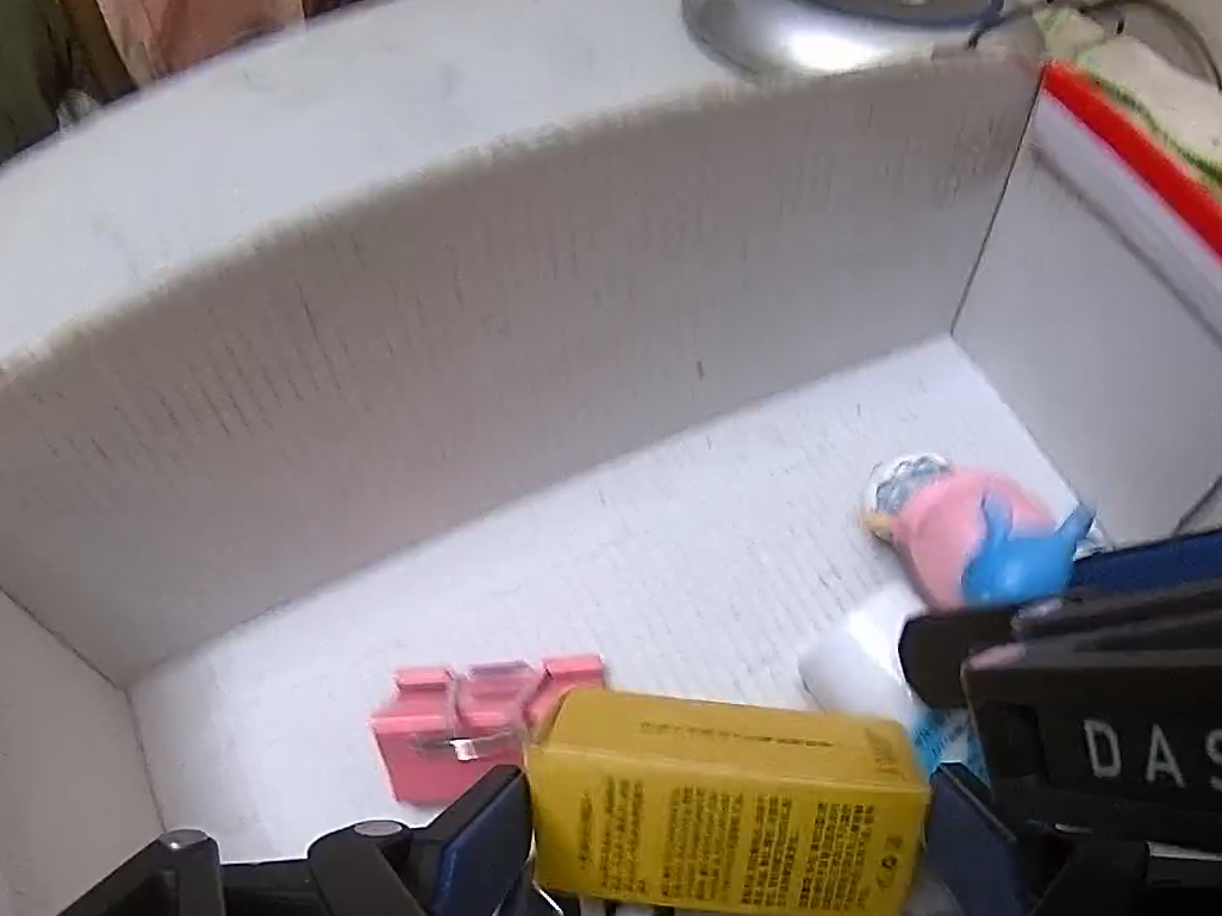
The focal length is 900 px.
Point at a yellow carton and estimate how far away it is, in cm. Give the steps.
Position in the image: (729, 812)
Opposite edges: (529, 785), (924, 832)
Span in the image = √((924 − 529)² + (832 − 785)²) = 398 px
Real span ≈ 6.3 cm
Distance from the camera = focal length × real span ÷ span in the image = 900 × 6.3 ÷ 398 = 14.2 cm
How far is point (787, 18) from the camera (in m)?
0.333
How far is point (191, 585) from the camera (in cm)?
18.6
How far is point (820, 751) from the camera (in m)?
0.142
